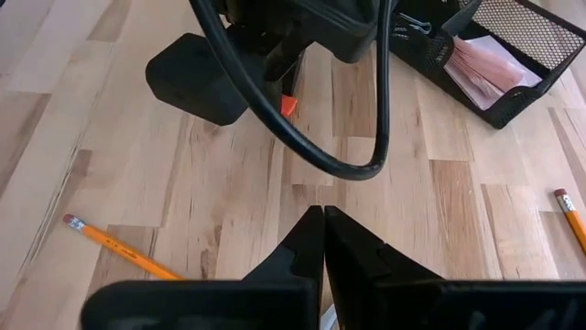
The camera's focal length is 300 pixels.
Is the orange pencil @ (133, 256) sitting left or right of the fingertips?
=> Left.
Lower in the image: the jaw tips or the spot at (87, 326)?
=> The spot at (87, 326).
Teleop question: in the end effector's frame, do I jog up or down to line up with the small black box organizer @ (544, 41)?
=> Up.
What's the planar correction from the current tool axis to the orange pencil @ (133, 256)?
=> Left by 13.3cm, down by 8.3cm.
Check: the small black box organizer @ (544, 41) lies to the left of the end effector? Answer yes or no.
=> No.
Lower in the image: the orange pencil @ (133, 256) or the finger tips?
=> The orange pencil @ (133, 256).
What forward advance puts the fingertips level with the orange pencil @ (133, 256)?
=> Roughly 8.4cm.
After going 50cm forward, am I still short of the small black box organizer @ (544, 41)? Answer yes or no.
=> No.
